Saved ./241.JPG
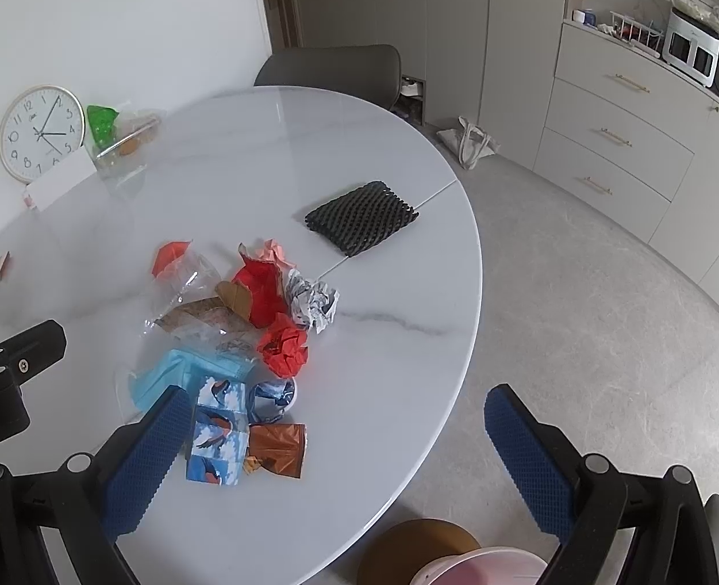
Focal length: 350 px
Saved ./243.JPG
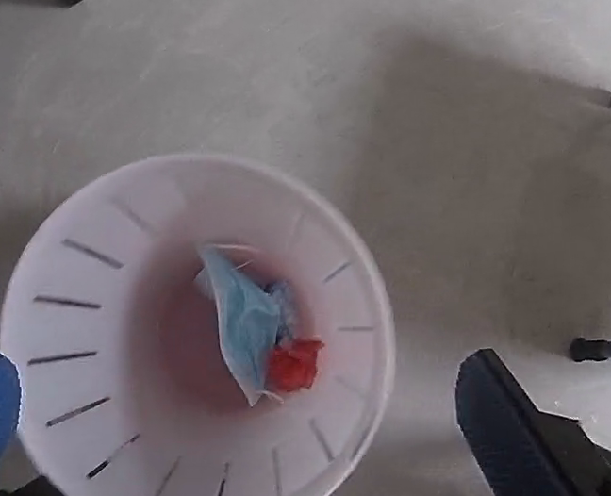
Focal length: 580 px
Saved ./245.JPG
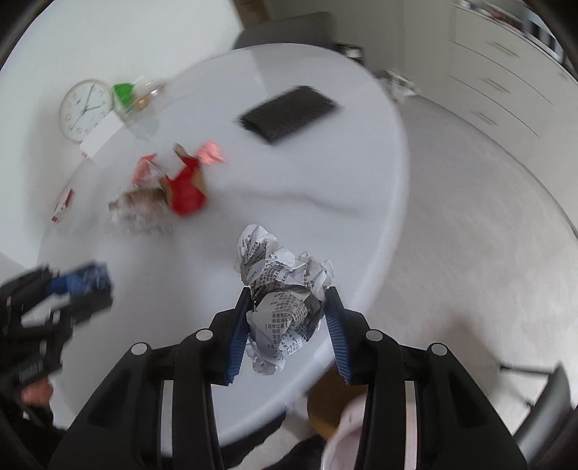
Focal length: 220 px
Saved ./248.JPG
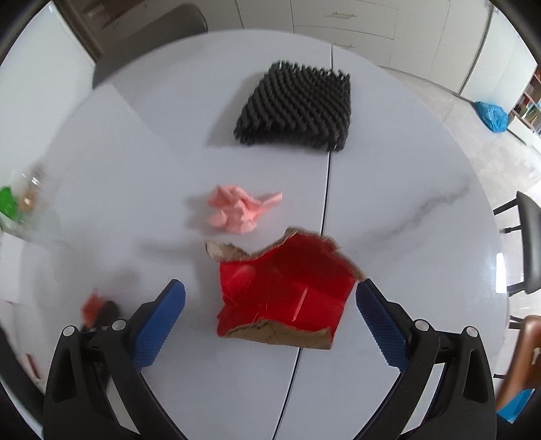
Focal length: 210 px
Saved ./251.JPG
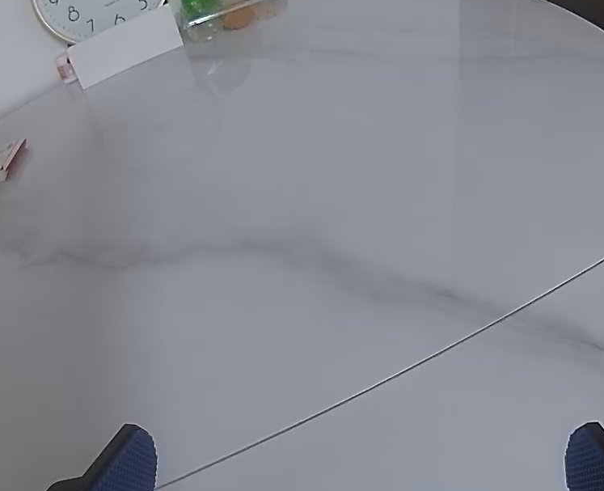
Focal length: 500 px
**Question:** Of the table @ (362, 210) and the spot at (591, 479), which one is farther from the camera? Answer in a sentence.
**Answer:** It would be the table @ (362, 210).

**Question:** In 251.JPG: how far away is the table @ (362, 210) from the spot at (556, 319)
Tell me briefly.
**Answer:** Around 201 mm.

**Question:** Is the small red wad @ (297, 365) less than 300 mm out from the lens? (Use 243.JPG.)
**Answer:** No.

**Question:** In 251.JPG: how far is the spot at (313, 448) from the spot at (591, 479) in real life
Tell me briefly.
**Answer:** Estimated: 260 mm.

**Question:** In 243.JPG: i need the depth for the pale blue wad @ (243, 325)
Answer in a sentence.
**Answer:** It's about 523 mm away.

